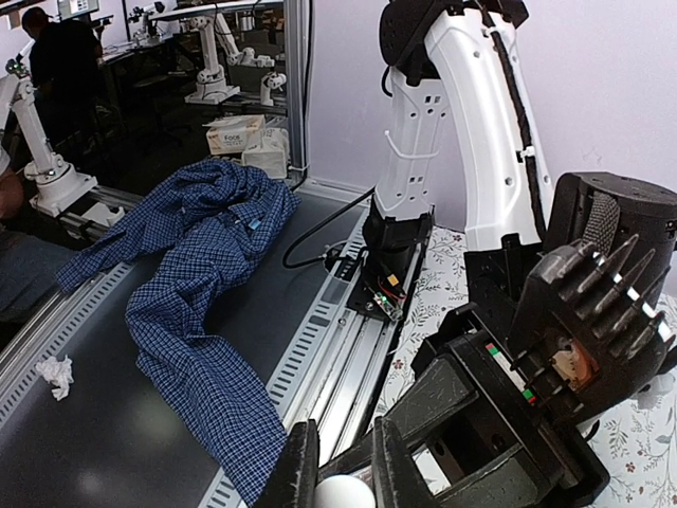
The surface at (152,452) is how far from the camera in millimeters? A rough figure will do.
Roughly 351 millimeters.
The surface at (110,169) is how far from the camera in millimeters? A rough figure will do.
Roughly 2240 millimeters.
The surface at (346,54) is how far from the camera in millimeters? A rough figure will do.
Roughly 584 millimeters.
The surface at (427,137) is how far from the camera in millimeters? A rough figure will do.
Roughly 364 millimeters.
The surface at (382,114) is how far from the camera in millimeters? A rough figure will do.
Roughly 636 millimeters.
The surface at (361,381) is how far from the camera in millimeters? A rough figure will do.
Roughly 442 millimeters.
